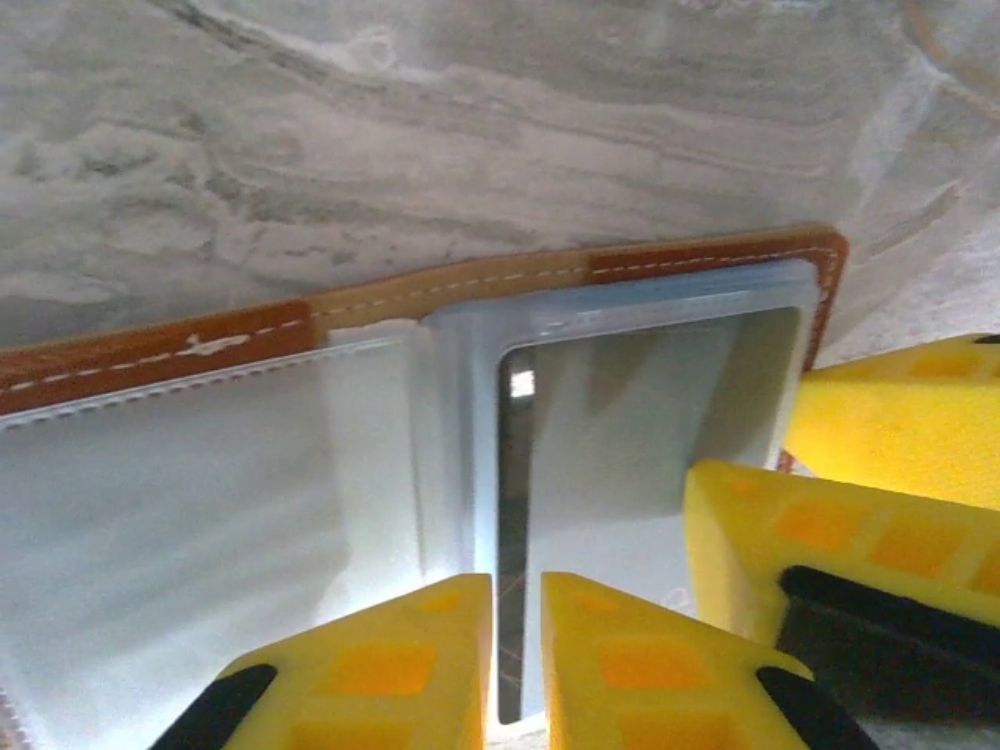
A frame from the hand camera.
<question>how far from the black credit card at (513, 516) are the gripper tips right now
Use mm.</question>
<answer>14mm</answer>
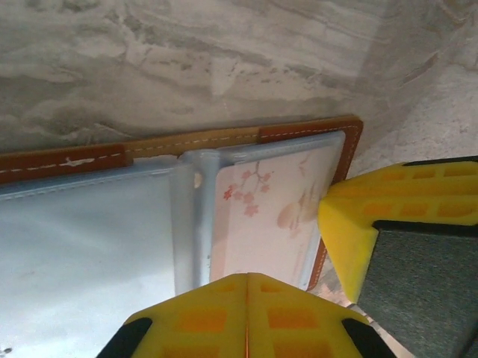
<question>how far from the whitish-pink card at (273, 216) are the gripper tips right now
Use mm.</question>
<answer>34mm</answer>
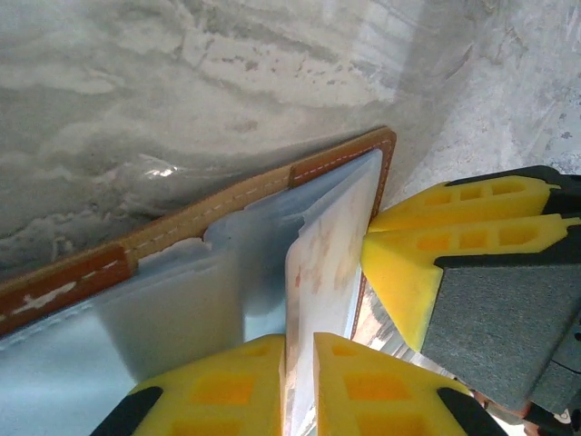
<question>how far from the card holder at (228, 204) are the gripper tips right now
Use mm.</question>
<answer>44mm</answer>
